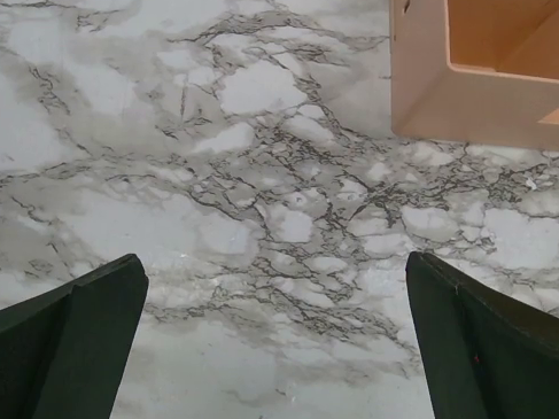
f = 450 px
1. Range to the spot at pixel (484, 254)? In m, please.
The camera is 0.296 meters from the spot at pixel (484, 254).
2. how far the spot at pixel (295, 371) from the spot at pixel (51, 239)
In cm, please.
Looks like 16.7 centimeters.
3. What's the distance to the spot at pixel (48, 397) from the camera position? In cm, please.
About 9.2 centimeters.
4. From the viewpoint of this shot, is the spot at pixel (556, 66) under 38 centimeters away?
Yes.
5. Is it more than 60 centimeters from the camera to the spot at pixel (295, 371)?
No.
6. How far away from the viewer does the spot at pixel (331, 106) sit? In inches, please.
Roughly 12.2 inches.
